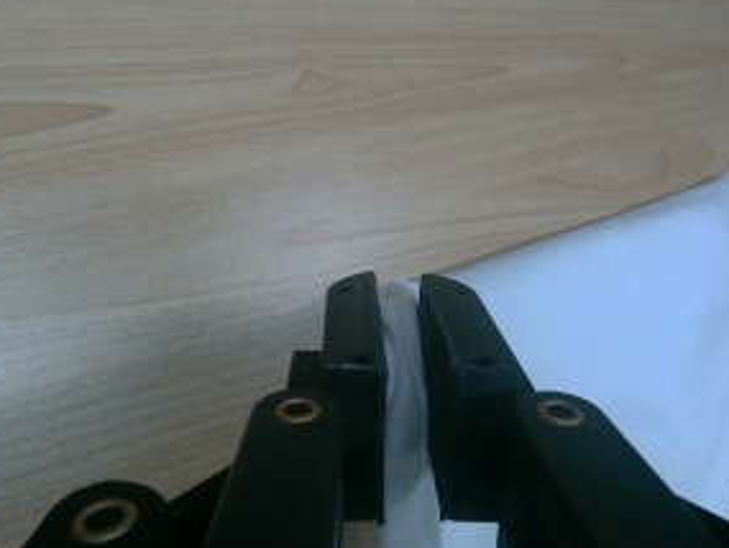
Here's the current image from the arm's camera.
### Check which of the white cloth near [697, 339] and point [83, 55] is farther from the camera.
white cloth near [697, 339]

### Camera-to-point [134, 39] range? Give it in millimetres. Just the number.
176

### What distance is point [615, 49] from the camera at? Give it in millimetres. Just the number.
310

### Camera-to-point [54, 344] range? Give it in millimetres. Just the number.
126

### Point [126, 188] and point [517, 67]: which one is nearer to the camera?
point [126, 188]

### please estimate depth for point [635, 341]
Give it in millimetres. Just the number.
189

